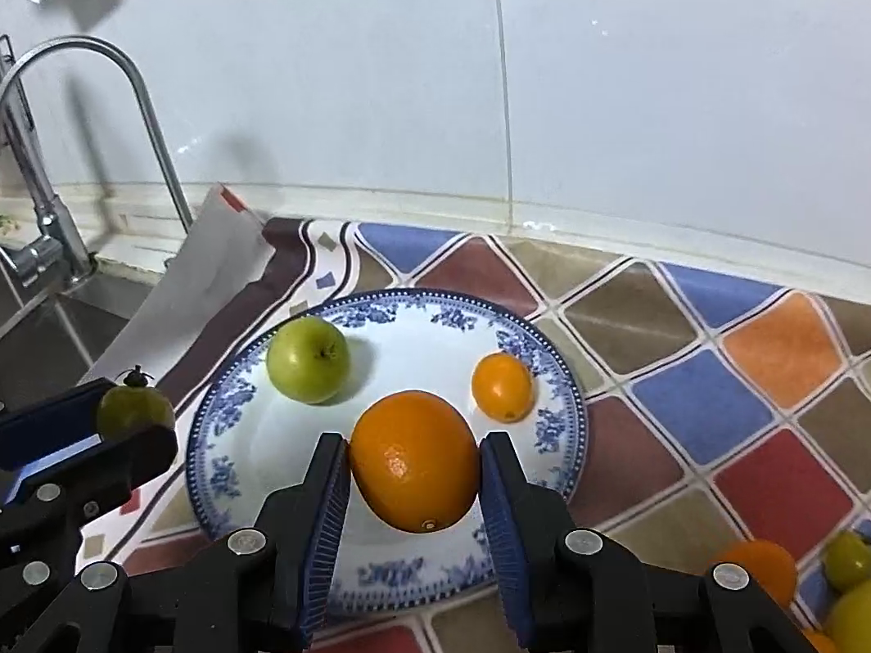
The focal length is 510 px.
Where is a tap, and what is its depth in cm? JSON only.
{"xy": [39, 259], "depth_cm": 45.1}
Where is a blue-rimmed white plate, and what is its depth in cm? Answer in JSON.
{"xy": [408, 336], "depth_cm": 32.2}
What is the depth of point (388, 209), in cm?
37.6
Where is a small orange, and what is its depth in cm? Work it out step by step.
Position in the image: (503, 381)
Edges: (471, 387), (534, 387)
Span in pixels = 534 - 471 = 63 px
Real span ~ 3.3 cm
Depth = focal length * real span / span in pixels = 510 * 3.3 / 63 = 26.7 cm
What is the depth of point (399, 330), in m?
0.327
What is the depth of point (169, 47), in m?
0.367
